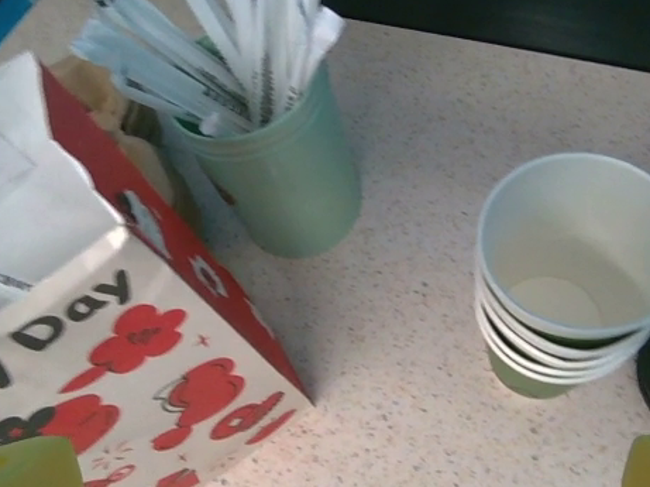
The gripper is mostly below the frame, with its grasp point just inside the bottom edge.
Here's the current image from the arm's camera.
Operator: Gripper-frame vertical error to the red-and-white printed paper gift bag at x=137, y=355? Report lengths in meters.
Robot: 0.064 m down
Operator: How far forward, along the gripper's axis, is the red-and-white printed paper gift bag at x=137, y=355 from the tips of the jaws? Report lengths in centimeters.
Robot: 11.8 cm
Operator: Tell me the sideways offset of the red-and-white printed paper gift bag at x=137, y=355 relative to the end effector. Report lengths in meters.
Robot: 0.086 m to the left
